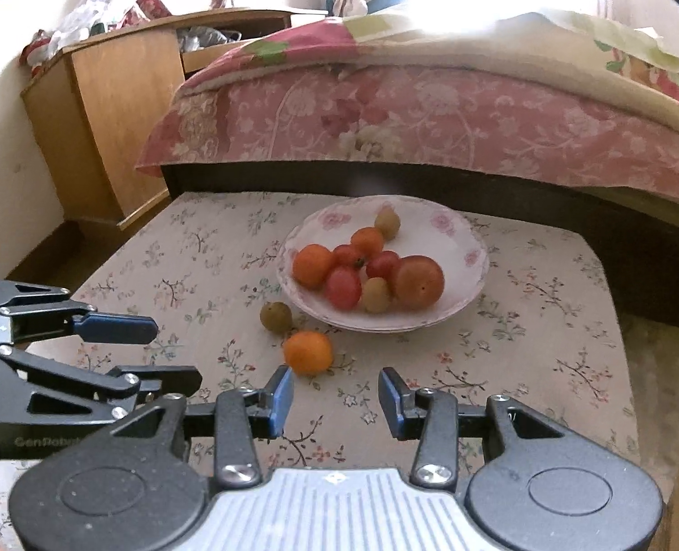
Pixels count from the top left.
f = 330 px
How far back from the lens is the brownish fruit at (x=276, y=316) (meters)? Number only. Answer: 0.260
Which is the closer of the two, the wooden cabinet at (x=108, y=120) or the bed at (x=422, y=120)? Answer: bed
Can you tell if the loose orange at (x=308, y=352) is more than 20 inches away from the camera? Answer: No
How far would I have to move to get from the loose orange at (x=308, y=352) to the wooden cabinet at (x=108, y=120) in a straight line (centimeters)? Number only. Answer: 82.5
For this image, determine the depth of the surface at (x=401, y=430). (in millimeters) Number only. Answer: 93
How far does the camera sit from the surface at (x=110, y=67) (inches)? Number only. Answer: 22.4
